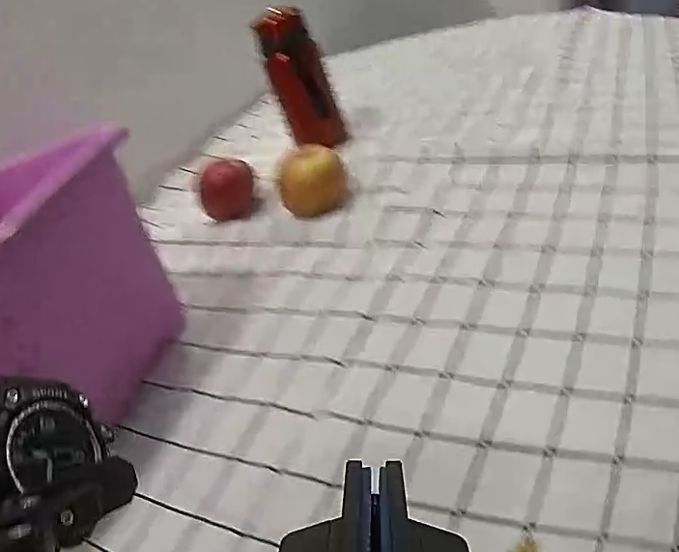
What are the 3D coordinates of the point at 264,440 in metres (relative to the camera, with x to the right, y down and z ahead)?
(-0.051, 0.108, 0.384)

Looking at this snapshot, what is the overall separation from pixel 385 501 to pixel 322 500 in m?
0.242

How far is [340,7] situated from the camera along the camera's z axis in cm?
121.5

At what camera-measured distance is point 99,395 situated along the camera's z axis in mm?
426

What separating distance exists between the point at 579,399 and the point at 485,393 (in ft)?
0.194

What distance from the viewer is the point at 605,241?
1.428 ft

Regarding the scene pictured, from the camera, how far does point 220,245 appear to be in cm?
62.8

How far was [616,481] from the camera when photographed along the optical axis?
27.6 cm

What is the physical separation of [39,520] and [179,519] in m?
0.226

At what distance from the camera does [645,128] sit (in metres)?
0.559

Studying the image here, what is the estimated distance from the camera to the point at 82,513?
0.173 m

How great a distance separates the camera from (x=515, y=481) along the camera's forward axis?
29.8 centimetres

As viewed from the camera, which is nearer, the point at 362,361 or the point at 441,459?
the point at 441,459

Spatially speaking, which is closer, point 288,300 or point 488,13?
point 288,300

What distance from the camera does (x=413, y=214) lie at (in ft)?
1.806

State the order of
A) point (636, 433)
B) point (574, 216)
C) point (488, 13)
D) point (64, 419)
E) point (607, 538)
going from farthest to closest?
point (488, 13), point (574, 216), point (636, 433), point (607, 538), point (64, 419)

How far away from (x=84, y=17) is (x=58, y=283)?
509 mm

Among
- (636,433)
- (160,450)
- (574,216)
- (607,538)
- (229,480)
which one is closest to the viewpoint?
(607,538)

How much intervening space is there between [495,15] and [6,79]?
6.286 ft

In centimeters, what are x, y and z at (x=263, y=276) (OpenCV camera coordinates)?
(-7.1, 0.0, 55.2)

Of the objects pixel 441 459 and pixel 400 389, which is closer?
pixel 441 459

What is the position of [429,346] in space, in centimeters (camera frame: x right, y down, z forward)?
(6.2, 4.8, 40.5)

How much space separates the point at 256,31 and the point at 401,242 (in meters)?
0.346
